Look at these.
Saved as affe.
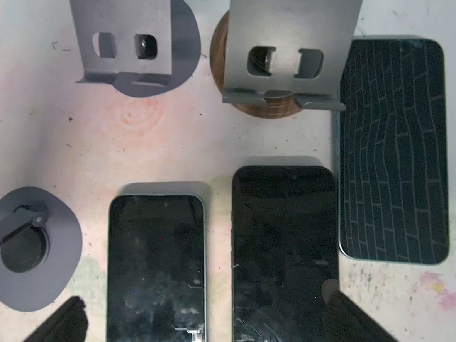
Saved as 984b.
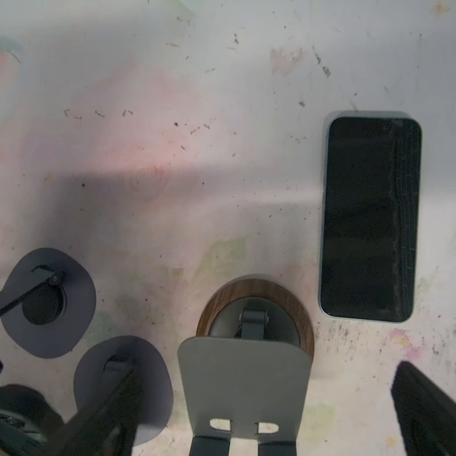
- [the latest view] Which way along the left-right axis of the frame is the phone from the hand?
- Right.
